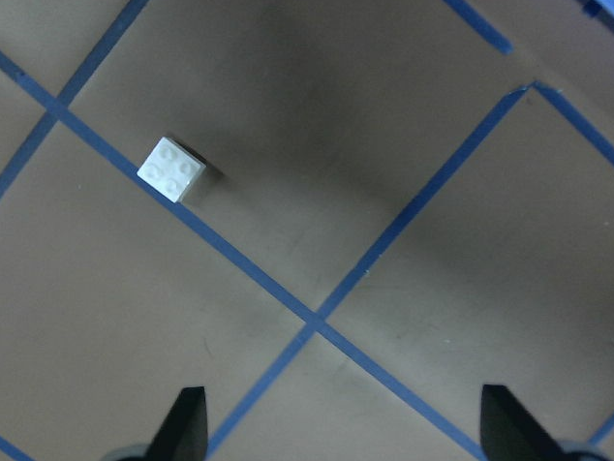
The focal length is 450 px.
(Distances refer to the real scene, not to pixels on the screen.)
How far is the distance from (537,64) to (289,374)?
9.97 inches

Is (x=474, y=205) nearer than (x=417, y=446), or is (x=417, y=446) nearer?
(x=474, y=205)

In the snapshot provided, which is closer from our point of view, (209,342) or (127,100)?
(127,100)

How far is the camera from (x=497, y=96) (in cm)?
27.3

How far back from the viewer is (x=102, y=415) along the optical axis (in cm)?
31.4

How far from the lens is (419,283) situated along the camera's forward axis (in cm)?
29.6

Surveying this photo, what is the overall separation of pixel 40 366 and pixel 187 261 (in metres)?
0.129

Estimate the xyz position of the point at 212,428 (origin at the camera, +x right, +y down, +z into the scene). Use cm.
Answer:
(-6.6, 13.8, 31.4)

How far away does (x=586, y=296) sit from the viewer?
29.6 centimetres

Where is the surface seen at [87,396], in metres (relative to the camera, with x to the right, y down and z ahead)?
(-0.152, 0.115, 0.312)

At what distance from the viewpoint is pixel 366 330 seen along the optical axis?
0.986ft

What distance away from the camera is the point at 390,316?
0.299 meters

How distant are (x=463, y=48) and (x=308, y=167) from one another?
11.8 centimetres

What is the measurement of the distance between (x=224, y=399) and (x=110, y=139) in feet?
0.618

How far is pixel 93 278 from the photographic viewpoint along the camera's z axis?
0.300 meters

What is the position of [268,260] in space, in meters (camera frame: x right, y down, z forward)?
(-0.025, 0.019, 0.295)

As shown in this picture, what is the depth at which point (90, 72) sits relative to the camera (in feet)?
0.922

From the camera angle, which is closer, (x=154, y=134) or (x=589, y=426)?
(x=154, y=134)

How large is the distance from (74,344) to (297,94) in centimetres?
22.5

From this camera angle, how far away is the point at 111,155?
11.28 inches

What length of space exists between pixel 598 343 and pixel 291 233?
0.222m
